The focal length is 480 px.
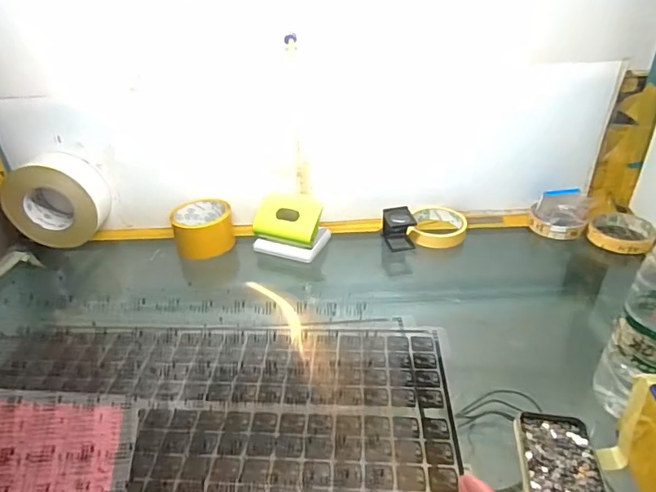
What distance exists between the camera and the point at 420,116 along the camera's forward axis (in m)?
0.923

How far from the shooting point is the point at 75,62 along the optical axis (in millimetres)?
807

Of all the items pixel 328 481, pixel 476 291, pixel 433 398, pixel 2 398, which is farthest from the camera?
pixel 476 291

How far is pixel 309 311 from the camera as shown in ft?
2.702

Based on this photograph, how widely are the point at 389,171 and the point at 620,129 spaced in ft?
1.296

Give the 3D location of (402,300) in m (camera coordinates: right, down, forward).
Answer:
(0.133, 0.099, 0.868)

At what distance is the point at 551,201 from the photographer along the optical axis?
0.754 meters

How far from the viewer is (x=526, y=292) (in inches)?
35.54

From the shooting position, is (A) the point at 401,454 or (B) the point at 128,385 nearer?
(A) the point at 401,454

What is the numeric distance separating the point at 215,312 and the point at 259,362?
0.986ft

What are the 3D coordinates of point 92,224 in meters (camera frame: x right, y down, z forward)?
(-0.373, -0.034, 0.748)

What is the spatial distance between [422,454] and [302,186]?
0.458 meters

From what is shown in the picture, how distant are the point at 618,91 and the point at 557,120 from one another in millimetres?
96

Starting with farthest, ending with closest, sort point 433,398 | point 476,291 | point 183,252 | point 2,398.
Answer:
point 476,291
point 183,252
point 433,398
point 2,398

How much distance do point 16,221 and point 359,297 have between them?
22.34 inches

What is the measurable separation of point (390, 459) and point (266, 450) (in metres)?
0.114

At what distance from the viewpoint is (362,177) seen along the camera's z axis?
99.7cm

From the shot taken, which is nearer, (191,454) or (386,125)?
(191,454)

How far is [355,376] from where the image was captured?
1.709ft

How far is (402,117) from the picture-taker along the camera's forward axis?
3.066 feet

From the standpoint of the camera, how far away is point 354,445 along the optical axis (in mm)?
448

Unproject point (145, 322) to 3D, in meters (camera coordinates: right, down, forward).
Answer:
(-0.319, 0.133, 0.830)

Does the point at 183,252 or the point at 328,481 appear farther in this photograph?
the point at 183,252
